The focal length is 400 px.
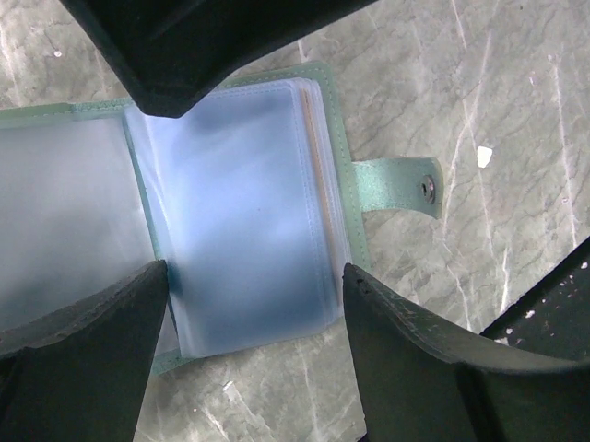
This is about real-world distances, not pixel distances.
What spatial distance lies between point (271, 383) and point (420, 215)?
100 millimetres

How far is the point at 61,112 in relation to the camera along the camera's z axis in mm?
137

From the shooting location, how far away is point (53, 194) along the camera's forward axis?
5.24 inches

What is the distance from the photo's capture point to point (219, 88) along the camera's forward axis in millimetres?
150

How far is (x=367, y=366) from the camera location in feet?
0.366

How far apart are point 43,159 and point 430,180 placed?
15.8cm

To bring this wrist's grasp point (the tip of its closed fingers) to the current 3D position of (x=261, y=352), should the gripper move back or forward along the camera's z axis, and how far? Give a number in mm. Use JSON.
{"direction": "forward", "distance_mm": 20}

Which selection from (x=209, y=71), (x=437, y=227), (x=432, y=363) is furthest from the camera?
(x=437, y=227)

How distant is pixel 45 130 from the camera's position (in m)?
0.134

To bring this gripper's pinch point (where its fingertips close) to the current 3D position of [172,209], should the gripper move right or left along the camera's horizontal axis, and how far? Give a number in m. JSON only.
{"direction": "left", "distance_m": 0.028}

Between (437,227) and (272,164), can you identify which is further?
(437,227)

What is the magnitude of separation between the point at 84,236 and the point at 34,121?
0.145 feet

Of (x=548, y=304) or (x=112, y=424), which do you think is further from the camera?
(x=548, y=304)

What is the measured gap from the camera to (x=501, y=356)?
0.221 feet

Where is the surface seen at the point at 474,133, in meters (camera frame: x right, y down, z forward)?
(0.083, -0.041, 0.190)

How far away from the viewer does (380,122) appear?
0.575 ft

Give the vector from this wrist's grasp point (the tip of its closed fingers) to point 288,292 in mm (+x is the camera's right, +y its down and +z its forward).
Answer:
(13, 9, 3)

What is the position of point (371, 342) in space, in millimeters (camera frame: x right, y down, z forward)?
(20, 33, 109)

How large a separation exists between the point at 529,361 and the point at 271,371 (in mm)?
124

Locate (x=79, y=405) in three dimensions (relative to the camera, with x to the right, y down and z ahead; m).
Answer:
(-0.045, 0.038, 0.079)

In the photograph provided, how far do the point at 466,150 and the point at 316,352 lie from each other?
0.115 meters

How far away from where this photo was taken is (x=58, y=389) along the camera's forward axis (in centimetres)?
7.1

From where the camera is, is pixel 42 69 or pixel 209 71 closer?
pixel 209 71

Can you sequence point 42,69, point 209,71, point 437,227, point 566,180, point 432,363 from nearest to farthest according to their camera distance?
point 432,363 < point 209,71 < point 42,69 < point 437,227 < point 566,180

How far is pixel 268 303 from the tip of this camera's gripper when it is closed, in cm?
1.4

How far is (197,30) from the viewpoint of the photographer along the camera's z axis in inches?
3.10

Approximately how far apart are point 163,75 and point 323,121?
0.282 ft
